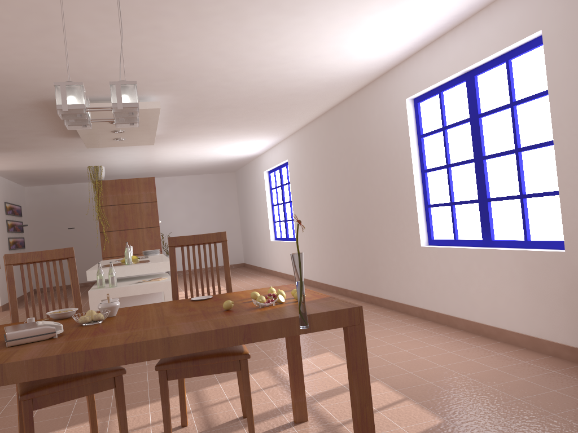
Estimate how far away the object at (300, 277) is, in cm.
158.2
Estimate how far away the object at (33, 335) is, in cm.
189.3
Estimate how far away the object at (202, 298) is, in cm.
250.2
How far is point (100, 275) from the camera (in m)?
4.583
